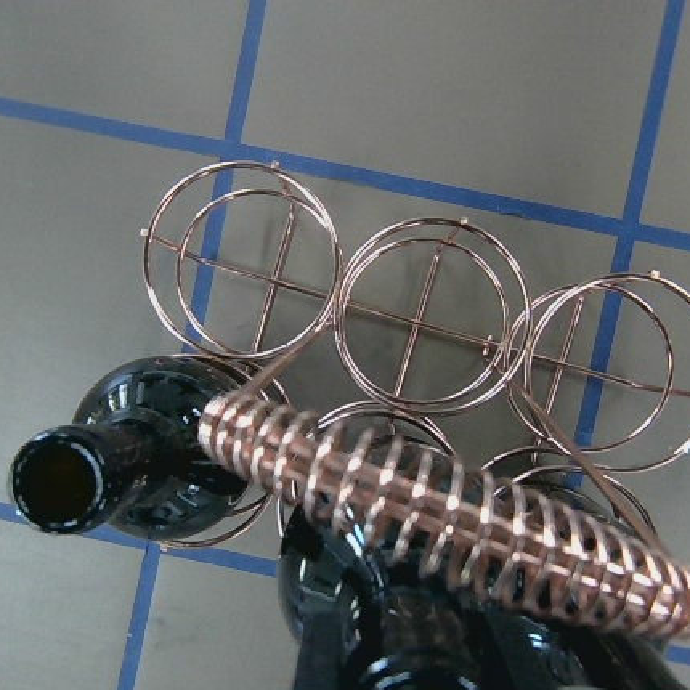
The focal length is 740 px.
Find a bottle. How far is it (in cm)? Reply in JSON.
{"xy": [130, 469], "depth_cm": 20.3}
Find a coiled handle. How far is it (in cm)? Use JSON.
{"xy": [525, 552], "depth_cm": 12.1}
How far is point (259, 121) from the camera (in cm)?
43.4
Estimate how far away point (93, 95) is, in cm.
43.6
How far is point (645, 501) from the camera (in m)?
0.438
